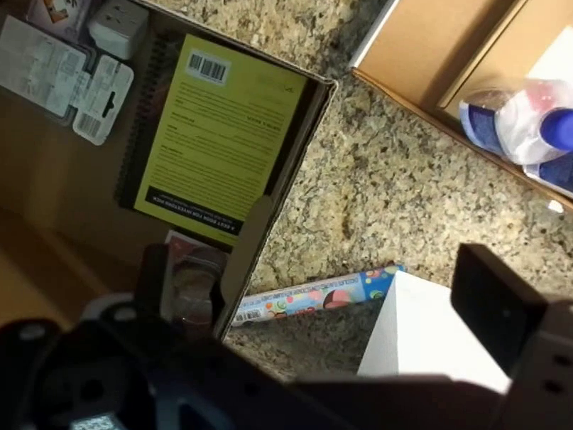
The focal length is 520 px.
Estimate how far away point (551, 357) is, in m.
0.09
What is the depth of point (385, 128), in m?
0.60
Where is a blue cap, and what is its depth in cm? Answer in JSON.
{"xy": [567, 124], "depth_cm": 37.5}
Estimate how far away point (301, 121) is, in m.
0.56
